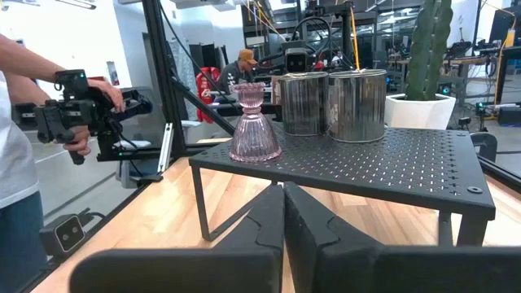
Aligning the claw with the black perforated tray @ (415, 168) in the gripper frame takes 14.6 cm right and 5.5 cm down.
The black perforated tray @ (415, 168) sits 26.3 cm from the camera.
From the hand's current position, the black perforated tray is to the right.
